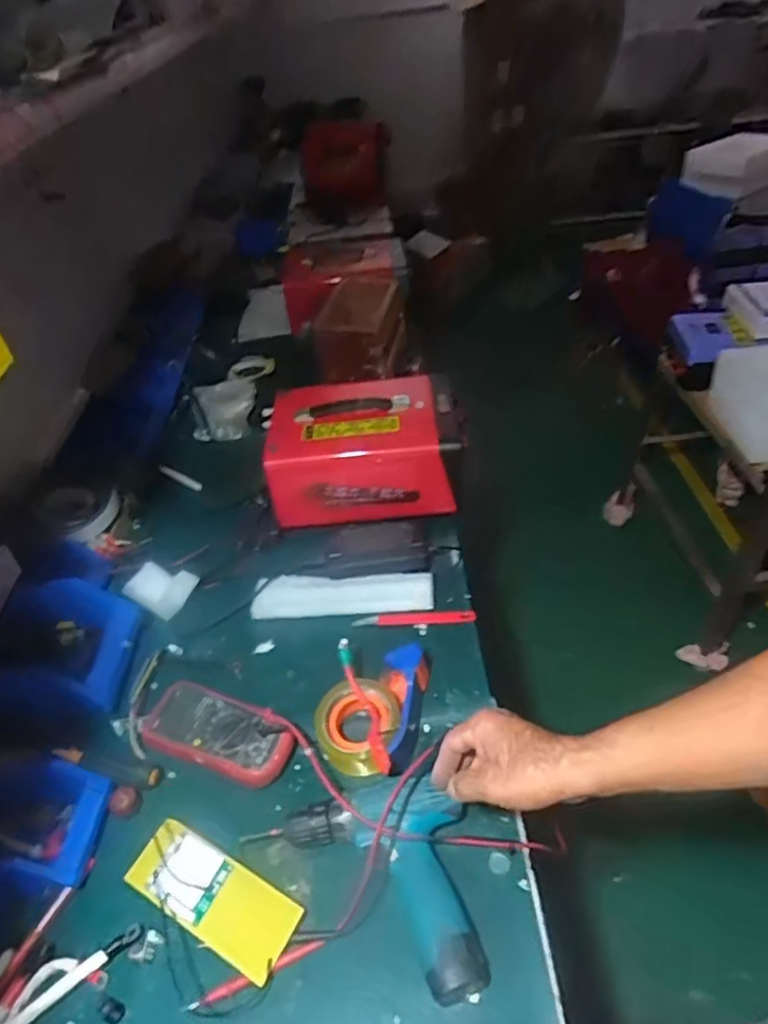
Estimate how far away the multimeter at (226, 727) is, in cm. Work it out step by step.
Edges: (153, 708), (288, 761)
True span ≈ 17.4 cm
Apparent span = √((288 - 153)² + (761 - 708)²) = 145 px
Focal length ≈ 630 px
Distance = focal length · true span / apparent span = 630 · 17.4 / 145 = 75.6 cm
